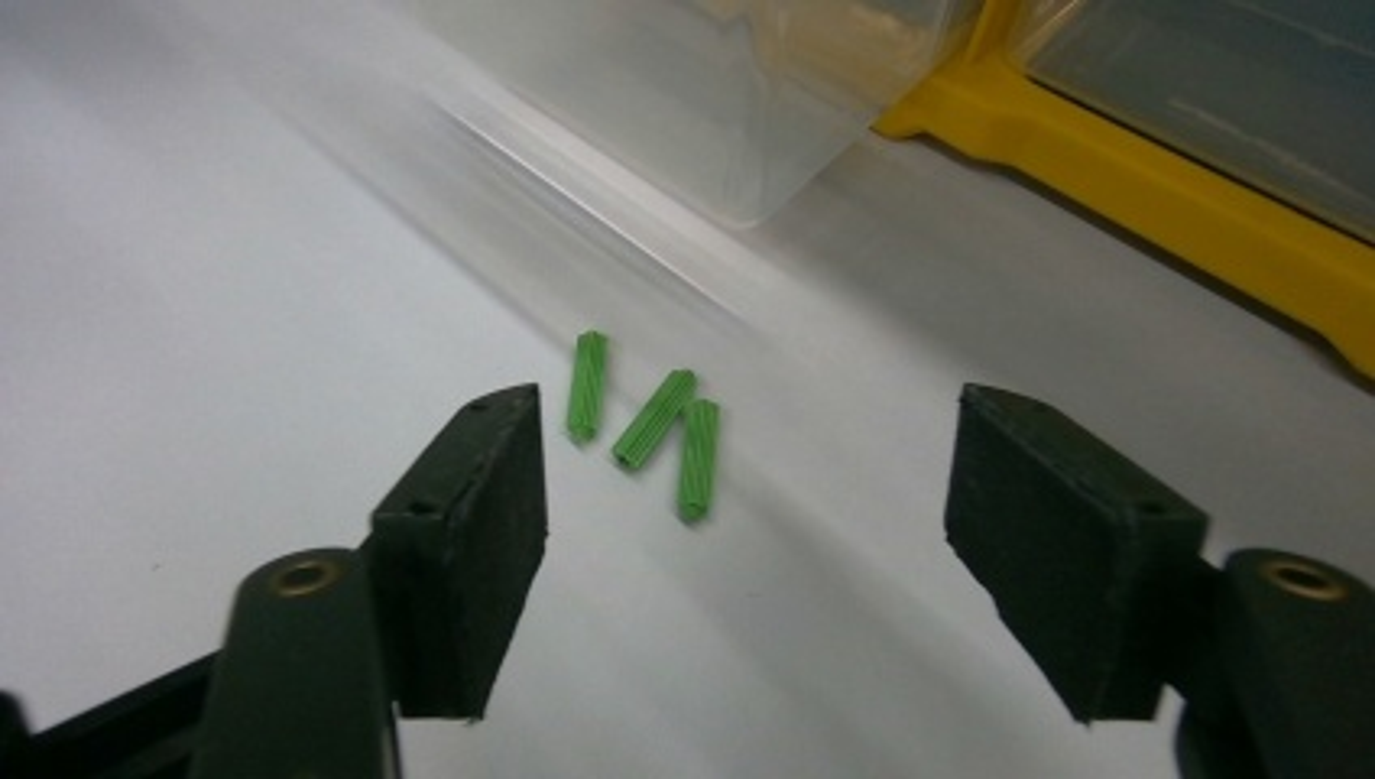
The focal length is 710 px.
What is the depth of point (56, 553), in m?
0.14
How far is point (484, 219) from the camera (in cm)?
18.2
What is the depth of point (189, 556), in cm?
13.8
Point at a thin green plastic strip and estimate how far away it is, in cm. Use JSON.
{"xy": [656, 417], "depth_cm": 15.0}
